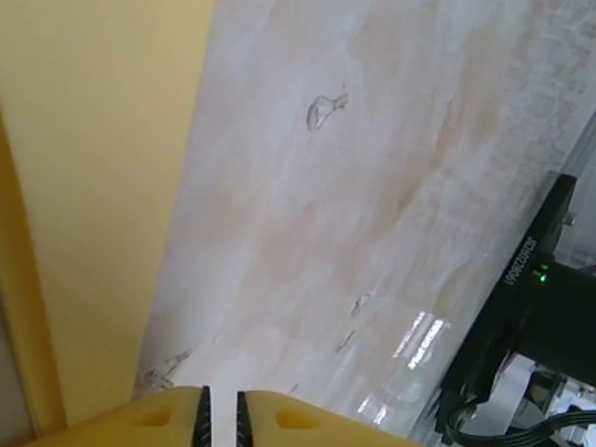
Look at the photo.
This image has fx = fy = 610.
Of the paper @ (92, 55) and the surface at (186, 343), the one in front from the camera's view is the paper @ (92, 55).
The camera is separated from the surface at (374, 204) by 148 millimeters.
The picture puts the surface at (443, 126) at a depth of 173 millimeters.
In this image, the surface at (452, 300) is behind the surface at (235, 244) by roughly 172 millimeters.
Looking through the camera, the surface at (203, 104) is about 80 millimeters away.
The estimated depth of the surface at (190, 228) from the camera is 87 millimeters.
